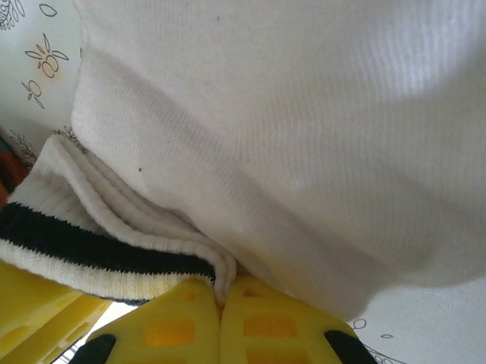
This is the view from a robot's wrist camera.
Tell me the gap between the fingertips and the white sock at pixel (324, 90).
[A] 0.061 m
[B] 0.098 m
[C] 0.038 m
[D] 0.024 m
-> [A] 0.061 m
